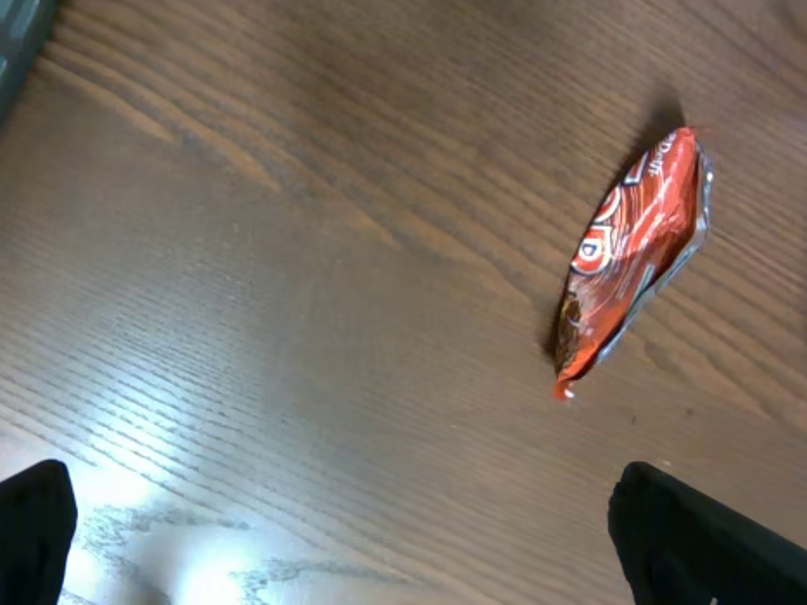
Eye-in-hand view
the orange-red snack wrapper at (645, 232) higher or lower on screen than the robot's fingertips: Higher.
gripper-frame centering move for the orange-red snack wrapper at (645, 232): 17.2 centimetres right, then 3.4 centimetres down.
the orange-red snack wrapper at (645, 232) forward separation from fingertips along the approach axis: 22.8 centimetres.
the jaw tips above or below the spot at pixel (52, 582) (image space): Above.
